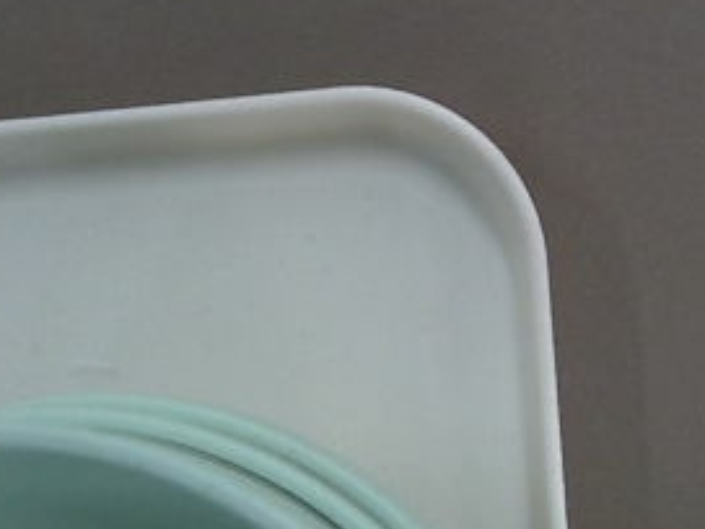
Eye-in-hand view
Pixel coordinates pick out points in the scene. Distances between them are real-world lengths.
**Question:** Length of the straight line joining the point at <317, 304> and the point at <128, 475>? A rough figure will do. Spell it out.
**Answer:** Fifty millimetres.

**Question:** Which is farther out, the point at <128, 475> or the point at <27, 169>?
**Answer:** The point at <27, 169>.

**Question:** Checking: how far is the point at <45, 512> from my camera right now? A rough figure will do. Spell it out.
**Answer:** Two hundred six millimetres.

